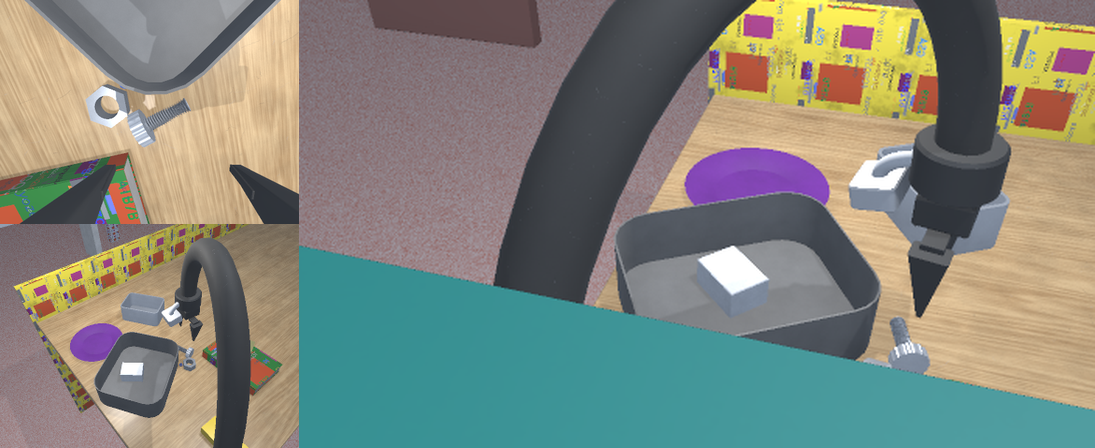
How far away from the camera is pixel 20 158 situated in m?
0.21

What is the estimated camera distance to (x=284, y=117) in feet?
0.61

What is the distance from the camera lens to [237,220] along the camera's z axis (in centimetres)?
22.7

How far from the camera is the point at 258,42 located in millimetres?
168

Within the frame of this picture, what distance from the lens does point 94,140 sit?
0.20 metres

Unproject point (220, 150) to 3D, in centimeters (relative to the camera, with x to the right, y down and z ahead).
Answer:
(8.8, 4.8, 20.0)

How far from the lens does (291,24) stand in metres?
0.16

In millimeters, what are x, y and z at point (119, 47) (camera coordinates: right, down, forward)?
(-31, -66, 171)

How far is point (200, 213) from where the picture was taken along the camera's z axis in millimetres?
225

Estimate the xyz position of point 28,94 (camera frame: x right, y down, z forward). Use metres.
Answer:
(-0.133, -0.018, 0.189)

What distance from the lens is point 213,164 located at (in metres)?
0.21

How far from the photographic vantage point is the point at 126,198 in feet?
0.59
